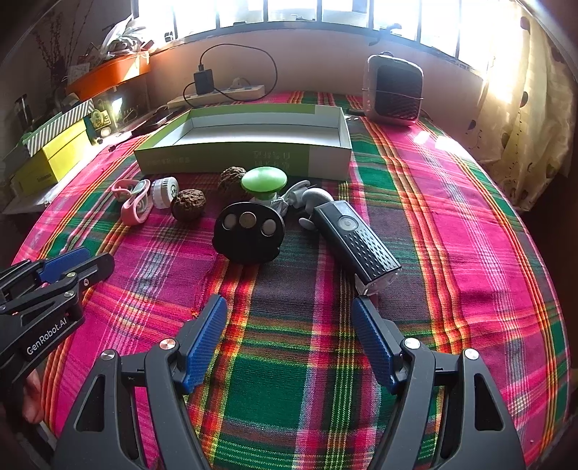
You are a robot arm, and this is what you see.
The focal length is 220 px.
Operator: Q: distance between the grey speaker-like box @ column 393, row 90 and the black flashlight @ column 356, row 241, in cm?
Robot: Estimated: 33.6 centimetres.
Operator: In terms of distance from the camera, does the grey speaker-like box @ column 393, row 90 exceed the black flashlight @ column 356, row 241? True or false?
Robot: True
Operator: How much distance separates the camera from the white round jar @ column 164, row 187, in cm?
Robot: Somewhere near 16.5 centimetres.
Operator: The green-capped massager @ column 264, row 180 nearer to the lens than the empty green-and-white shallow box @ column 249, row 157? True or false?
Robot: True
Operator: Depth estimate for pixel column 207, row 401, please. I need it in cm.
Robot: Looks like 8.7 centimetres.
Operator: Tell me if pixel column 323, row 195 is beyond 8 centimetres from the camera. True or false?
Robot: True
